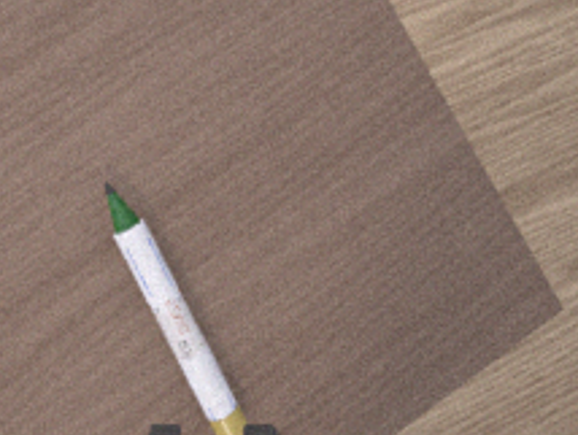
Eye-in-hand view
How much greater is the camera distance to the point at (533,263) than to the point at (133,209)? 8.1 cm
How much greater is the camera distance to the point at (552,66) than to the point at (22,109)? 9.7 cm
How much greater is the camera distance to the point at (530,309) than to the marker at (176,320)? 8.6 cm
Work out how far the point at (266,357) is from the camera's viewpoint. 37.6 cm
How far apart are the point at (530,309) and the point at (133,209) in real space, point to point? 22.5 cm
